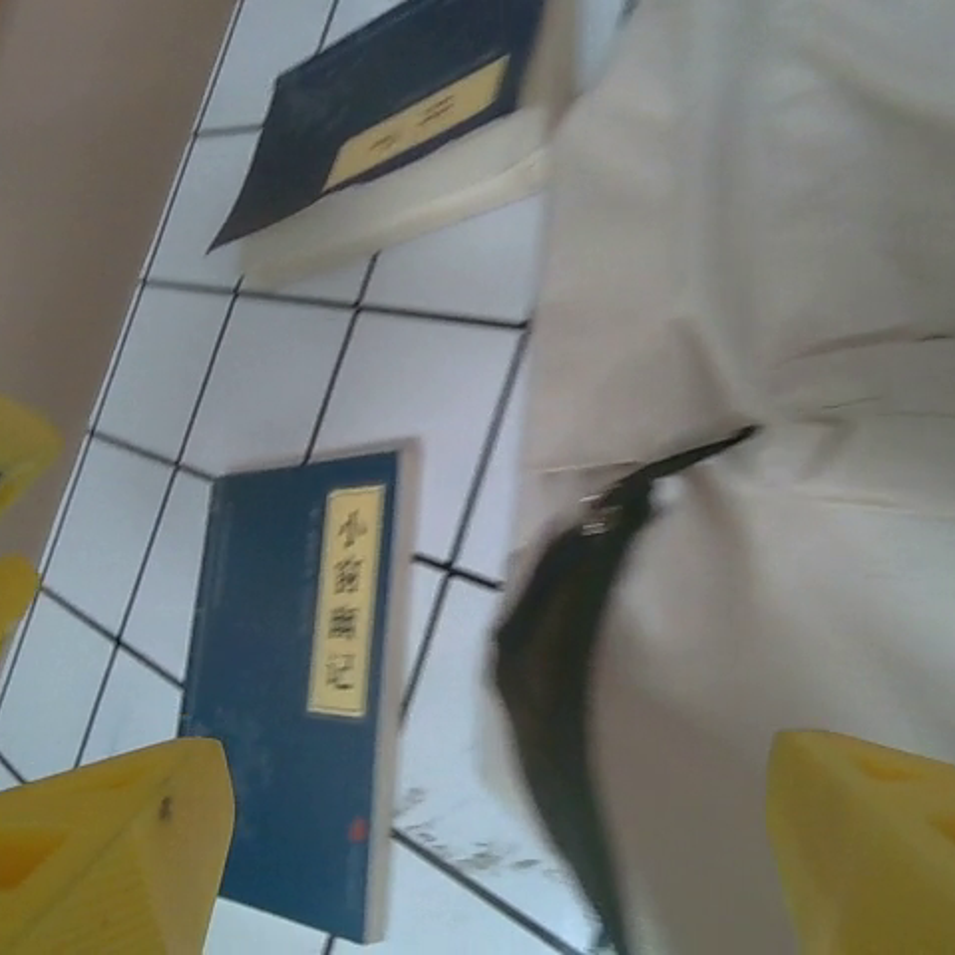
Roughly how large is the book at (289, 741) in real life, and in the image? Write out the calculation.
Physical size ≈ 18.5 cm
Endpoints: (277, 914), (309, 463)
Apparent size = sqrt((309 - 277)^2 + (914 - 463)^2) = 452 px
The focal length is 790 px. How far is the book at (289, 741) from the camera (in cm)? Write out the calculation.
Depth = focal length * physical size / apparent size = 790 * 18.5 / 452 = 32.3 cm
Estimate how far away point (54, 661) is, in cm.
45.4
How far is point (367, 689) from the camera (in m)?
0.304
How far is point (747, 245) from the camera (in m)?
0.232
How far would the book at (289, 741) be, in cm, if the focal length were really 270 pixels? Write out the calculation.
Depth = focal length * physical size / apparent size = 270 * 18.5 / 452 = 11.1 cm
